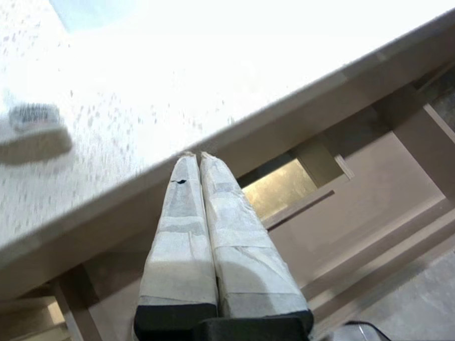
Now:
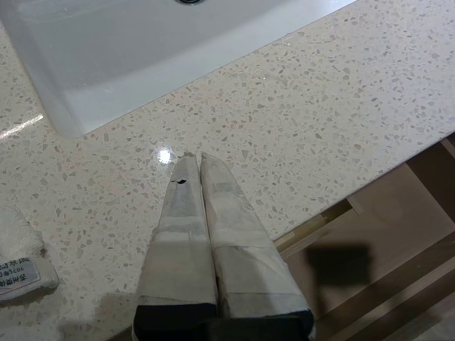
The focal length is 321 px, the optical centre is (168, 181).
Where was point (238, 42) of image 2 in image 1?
out of view
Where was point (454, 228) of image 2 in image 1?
[442, 197]
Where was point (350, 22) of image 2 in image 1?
out of view
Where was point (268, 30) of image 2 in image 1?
out of view
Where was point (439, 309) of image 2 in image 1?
[421, 255]
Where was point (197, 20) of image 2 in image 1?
out of view
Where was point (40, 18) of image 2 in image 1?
out of view
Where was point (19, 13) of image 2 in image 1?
out of view
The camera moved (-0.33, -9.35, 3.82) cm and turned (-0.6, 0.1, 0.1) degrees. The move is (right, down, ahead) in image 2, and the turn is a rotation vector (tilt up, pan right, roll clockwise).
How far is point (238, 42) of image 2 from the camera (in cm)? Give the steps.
Match in image 1: out of view, so can't triangulate
Depth ≈ 43.4 cm
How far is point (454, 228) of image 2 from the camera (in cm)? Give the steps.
Match in image 1: (442, 197)
Lens distortion: too large to triangulate
Depth ≈ 78.3 cm
